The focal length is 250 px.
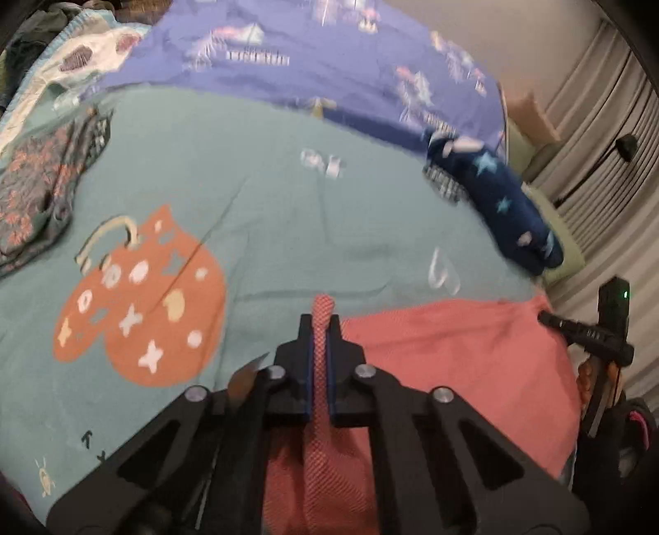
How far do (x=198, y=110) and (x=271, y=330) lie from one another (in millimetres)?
299

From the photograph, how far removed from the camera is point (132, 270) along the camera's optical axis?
0.14 m

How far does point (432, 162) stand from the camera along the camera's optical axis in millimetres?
477

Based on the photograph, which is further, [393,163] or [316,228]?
[393,163]

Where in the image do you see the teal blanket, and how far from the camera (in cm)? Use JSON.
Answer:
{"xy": [288, 214], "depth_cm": 18.3}

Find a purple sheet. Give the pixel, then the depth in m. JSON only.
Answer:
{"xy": [313, 54], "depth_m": 0.532}

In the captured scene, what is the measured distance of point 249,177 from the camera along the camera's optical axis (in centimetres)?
19.9

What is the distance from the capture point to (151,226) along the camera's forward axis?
160 millimetres

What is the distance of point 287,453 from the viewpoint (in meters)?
0.08

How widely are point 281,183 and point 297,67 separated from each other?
50.7cm

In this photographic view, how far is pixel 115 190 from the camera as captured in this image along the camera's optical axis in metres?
0.18

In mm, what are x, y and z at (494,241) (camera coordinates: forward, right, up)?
(323, 272, 30)

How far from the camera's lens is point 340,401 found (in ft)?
0.23

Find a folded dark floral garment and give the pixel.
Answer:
(37, 194)

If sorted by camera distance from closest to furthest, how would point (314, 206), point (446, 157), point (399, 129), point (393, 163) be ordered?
point (314, 206), point (393, 163), point (446, 157), point (399, 129)

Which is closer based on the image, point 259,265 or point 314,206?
point 259,265

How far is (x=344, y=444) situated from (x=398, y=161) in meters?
0.34

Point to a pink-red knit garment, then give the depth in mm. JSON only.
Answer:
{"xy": [461, 362], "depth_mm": 145}

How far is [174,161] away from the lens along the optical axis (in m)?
0.20

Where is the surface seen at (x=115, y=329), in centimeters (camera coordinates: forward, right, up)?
(11.2, -12.2, -4.1)

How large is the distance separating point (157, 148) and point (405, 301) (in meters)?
0.28
